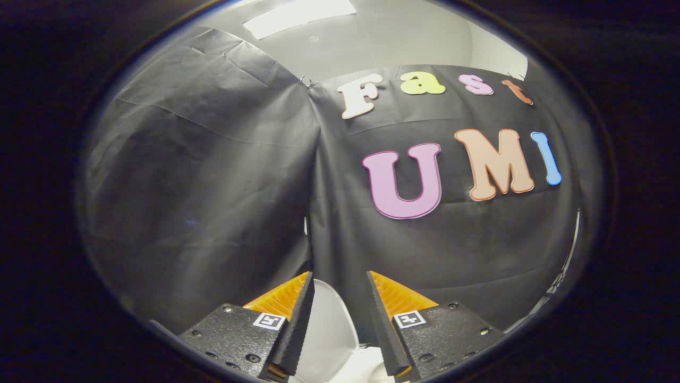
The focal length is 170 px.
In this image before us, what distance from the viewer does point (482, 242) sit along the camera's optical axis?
1.340ft

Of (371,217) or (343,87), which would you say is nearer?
(371,217)

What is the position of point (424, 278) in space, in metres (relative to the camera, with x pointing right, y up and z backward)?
(0.265, -0.316, -0.457)

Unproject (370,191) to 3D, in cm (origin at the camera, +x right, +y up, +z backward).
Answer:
(9.2, 1.5, -61.4)

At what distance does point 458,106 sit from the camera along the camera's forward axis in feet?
1.822

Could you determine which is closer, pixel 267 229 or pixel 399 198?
pixel 267 229

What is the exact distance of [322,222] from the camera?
624 millimetres

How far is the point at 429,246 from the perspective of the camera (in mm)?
485

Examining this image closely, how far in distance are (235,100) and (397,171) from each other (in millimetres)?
725

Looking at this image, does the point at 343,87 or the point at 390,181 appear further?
the point at 343,87

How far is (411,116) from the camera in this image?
627mm

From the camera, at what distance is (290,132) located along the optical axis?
67.1cm

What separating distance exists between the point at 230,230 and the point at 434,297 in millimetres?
667

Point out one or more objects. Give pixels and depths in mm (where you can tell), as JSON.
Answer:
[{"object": "white toilet lid", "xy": [330, 324]}, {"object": "light panel", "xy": [297, 13]}, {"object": "black cloth wall", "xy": [212, 175], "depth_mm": 366}]

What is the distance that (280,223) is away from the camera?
0.491 meters

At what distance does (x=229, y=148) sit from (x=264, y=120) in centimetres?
24.5

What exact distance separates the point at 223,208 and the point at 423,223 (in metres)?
0.594

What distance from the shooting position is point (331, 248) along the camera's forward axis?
0.589 m
